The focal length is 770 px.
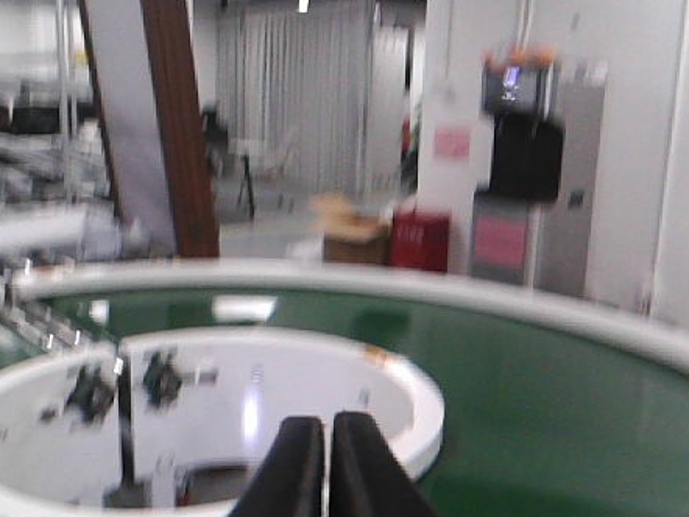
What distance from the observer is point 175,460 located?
1274mm

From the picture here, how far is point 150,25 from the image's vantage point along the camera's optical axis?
2.093 m

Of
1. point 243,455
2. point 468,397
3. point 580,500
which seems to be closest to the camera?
point 580,500

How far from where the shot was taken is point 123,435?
3.969 ft

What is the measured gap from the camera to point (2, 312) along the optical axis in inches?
59.82

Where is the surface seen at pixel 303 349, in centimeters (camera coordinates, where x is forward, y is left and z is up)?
(125.4, 6.7, -14.9)

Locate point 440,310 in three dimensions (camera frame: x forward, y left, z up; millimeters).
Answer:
(1632, -202, -110)

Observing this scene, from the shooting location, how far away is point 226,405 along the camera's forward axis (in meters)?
1.269

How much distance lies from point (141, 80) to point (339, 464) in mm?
2226

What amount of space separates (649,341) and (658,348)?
2.3cm

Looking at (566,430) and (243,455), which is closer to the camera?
(566,430)

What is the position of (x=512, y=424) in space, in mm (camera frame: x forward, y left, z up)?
(1063, -230, -228)

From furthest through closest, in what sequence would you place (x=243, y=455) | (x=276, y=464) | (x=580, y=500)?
(x=243, y=455) > (x=580, y=500) > (x=276, y=464)

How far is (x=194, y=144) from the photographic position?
2.198 meters

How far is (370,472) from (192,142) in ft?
7.152

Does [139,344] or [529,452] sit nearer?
[529,452]

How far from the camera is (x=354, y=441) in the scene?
0.349 feet

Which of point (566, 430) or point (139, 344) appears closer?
point (566, 430)

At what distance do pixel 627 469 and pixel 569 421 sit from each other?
145 mm

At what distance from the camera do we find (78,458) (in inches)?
45.01

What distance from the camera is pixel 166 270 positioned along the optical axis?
179.6 cm

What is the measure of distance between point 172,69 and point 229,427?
3.993 ft

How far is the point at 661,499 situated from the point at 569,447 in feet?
0.469
